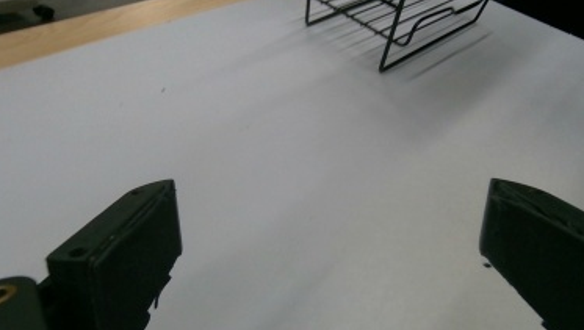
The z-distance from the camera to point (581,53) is 39.8 cm.
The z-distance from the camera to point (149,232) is 7.6 cm.
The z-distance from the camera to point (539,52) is 39.3 cm.
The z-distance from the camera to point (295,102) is 29.3 cm.
